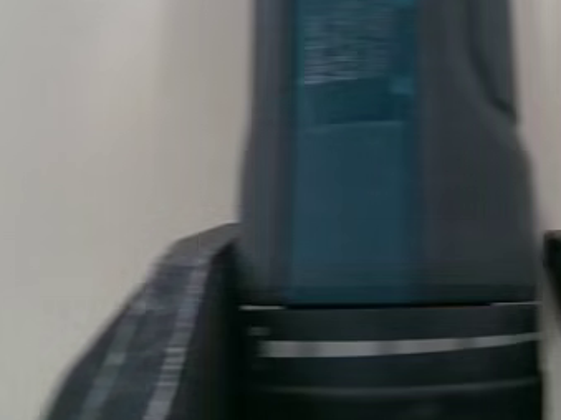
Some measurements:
What's the distance from my viewpoint to pixel (364, 316)? Round it.
Answer:
Measured from the camera, pixel (364, 316) is 7 cm away.
how far away is pixel (320, 316) from the camera in this shot
Round it.
Answer:
Pixel (320, 316) sits 7 cm from the camera.
Say the depth of pixel (345, 133). Round it.
Answer:
The camera sees pixel (345, 133) at a depth of 7 cm.
How far would I have to move to get from pixel (85, 63) to pixel (345, 133) in a straight line? Round it.
Answer:
Pixel (345, 133) lies at a distance from pixel (85, 63) of about 6 cm.
How far does pixel (485, 62) lie from the point of view of this shot? Round it.
Answer:
From the viewpoint of this photo, pixel (485, 62) is 8 cm away.
Has pixel (424, 260) got more than 10 cm of space between it and the camera?
Answer:
No.
How much extra depth does pixel (85, 63) have over pixel (394, 397)? Round it.
Answer:
The additional distance from the camera to pixel (85, 63), beyond pixel (394, 397), is 4 cm.
